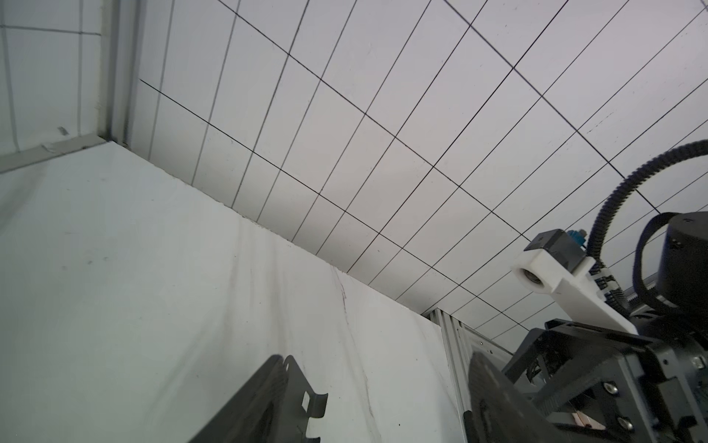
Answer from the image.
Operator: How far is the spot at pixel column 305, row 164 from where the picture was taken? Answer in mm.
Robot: 434 mm from the camera.
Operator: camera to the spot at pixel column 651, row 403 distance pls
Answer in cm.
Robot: Looks like 15.8 cm.
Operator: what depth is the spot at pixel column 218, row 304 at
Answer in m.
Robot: I'd say 0.318 m.
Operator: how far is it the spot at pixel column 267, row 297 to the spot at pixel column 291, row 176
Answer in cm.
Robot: About 19.9 cm, straight-line.
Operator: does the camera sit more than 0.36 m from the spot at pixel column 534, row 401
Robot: no
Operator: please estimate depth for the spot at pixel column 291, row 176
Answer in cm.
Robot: The depth is 44.8 cm.
